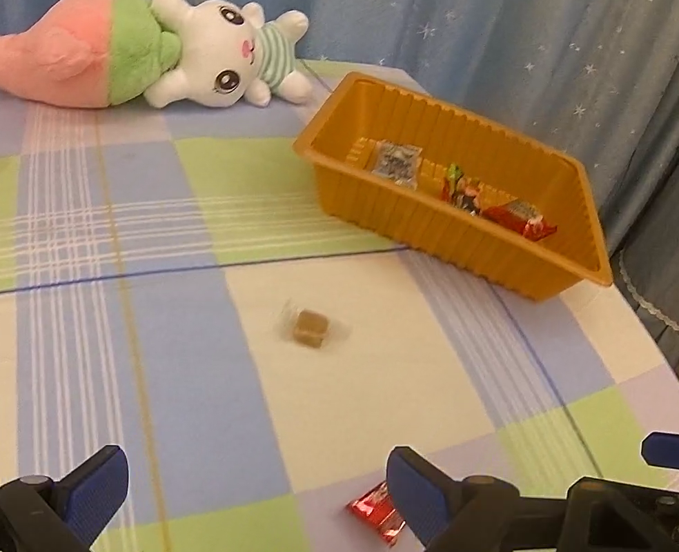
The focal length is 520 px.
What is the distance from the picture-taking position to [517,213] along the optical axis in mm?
471

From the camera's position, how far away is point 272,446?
27.8 cm

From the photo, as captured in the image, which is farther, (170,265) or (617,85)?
(617,85)

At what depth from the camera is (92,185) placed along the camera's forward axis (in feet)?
1.299

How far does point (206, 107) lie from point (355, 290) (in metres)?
0.291

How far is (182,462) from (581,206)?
0.417 meters

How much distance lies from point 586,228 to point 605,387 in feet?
0.466

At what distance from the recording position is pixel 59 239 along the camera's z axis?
0.344 metres

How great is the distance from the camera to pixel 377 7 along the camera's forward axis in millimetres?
737

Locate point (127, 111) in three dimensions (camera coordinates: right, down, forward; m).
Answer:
(-0.218, -0.181, 0.497)

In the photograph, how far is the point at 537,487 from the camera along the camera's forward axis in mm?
302

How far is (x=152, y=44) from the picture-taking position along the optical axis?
448mm

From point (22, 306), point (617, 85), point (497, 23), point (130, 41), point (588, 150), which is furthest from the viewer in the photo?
point (588, 150)

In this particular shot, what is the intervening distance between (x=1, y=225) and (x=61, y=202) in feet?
0.174

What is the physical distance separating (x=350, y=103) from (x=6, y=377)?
1.328ft

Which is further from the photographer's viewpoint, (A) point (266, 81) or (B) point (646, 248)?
(B) point (646, 248)

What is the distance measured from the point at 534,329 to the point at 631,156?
1.066m

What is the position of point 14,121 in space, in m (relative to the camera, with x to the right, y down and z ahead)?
(-0.329, -0.172, 0.444)

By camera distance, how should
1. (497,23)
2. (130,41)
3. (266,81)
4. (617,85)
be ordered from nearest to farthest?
(130,41)
(266,81)
(497,23)
(617,85)

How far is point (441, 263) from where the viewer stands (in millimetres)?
439

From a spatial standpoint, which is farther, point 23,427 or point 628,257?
point 628,257

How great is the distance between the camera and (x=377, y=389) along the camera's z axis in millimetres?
327

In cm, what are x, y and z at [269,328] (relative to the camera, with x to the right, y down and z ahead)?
(-4.6, 3.5, 33.8)
